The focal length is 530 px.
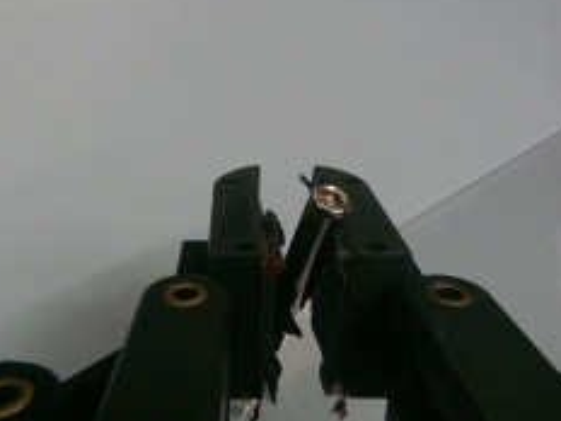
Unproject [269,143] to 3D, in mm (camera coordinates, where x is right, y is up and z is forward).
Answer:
(-4, 24, 186)

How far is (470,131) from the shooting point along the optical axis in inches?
8.82

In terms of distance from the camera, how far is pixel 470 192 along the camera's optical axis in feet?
0.646

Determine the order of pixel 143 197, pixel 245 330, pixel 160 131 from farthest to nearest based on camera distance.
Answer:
1. pixel 160 131
2. pixel 143 197
3. pixel 245 330

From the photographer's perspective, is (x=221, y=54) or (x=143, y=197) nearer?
(x=143, y=197)

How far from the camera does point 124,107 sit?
0.590 ft

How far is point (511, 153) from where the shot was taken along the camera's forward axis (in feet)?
0.724

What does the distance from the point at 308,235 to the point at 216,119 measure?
0.111 meters

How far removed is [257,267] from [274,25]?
193 mm

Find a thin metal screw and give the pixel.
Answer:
[325,206]

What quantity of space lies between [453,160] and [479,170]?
0.035 feet

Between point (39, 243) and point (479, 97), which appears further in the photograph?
point (479, 97)

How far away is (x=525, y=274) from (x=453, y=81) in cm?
10.8

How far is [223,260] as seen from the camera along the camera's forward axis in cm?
7.4

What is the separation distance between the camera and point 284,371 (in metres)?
0.129

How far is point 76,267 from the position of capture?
135 millimetres

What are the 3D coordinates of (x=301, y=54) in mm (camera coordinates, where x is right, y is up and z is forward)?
(9, 69, 231)

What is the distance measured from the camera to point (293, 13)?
25.4 cm
